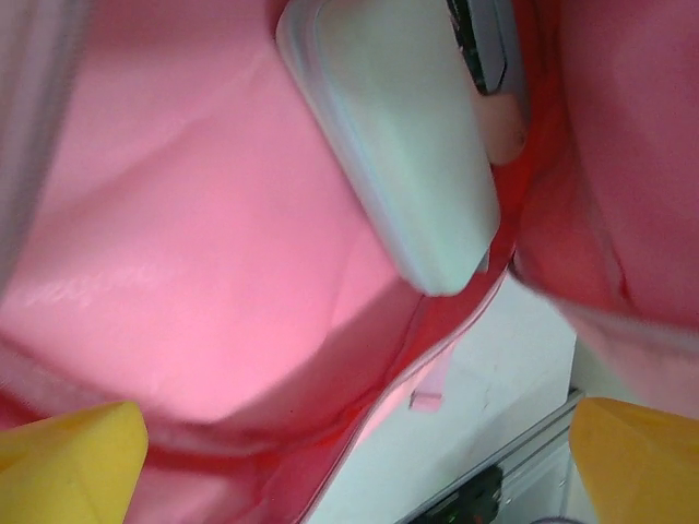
> Which lies at a shorter distance from the camera: the point at (x=649, y=449) or the point at (x=519, y=438)?
[A] the point at (x=519, y=438)
[B] the point at (x=649, y=449)
[B]
> I need to know which of the point at (x=400, y=472) and the point at (x=496, y=364) is farther from the camera.
[A] the point at (x=496, y=364)
[B] the point at (x=400, y=472)
[A]
> How do the point at (x=445, y=408) and the point at (x=70, y=466) compare, which is closer to the camera?
[A] the point at (x=70, y=466)
[B] the point at (x=445, y=408)
[A]
> distance from camera to the point at (x=96, y=462)?
[A] 0.079 meters
[B] 0.740 meters
[C] 0.167 meters
[D] 0.351 meters
[A]
